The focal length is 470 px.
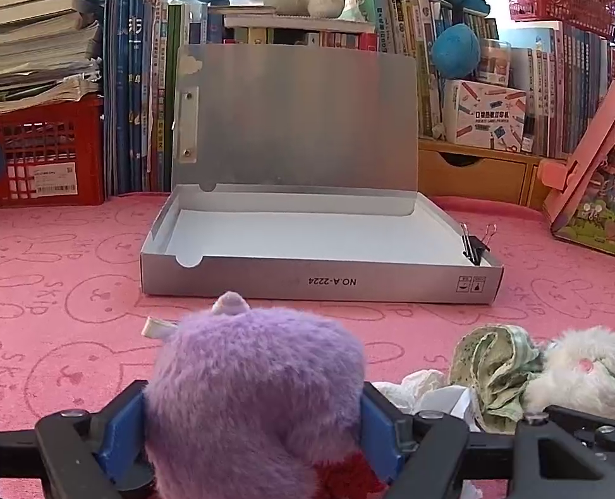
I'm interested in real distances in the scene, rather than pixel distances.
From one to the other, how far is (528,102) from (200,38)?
19.25 inches

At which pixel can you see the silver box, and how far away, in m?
(316,275), 0.357 m

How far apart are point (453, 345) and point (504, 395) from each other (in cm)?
9.9

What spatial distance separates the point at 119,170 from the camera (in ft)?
1.884

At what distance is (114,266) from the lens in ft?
1.289

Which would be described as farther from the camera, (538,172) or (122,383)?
(538,172)

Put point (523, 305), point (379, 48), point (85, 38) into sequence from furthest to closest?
point (379, 48), point (85, 38), point (523, 305)

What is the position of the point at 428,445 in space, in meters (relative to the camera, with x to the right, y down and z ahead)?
(0.026, 0.040, 0.090)

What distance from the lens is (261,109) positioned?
0.581 meters

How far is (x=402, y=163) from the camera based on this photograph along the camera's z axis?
0.605 m

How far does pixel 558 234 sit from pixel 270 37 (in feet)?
1.526

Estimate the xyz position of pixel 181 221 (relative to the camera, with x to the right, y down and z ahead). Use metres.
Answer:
(-0.137, -0.032, 0.505)

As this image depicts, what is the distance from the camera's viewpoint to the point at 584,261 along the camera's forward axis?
0.521 metres

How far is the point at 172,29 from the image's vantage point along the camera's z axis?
0.544 meters

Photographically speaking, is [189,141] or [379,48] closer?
[189,141]

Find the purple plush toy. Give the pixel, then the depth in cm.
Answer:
(253, 389), 12.5 cm

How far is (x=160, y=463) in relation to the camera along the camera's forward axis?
0.121 metres

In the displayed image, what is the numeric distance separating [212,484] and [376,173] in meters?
0.528

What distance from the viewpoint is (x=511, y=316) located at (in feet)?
1.232
